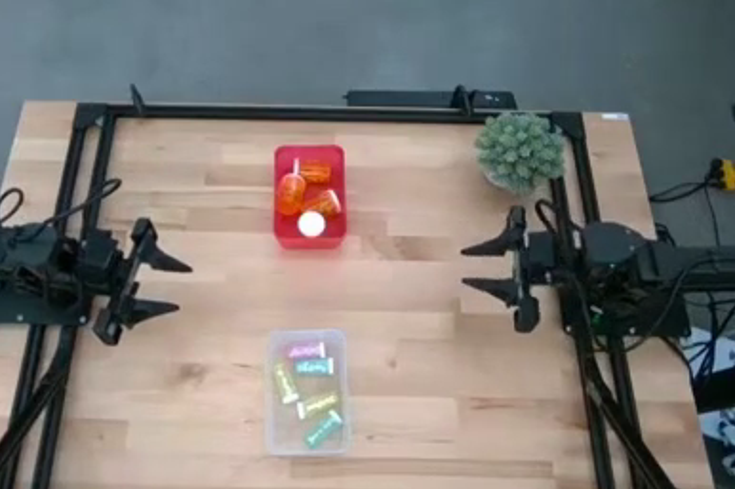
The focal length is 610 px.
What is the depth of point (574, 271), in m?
0.867
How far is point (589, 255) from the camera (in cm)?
81.6
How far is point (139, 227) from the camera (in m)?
0.872
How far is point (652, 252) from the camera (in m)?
0.861
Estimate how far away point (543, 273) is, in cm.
82.2
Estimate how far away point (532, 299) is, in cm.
84.8
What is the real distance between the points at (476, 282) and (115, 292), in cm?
51.6
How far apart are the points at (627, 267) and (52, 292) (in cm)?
83.8
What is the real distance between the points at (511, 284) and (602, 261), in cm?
12.6
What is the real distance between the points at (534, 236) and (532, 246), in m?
0.014
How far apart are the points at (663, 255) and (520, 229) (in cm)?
19.7
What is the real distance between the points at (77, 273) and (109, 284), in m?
0.052
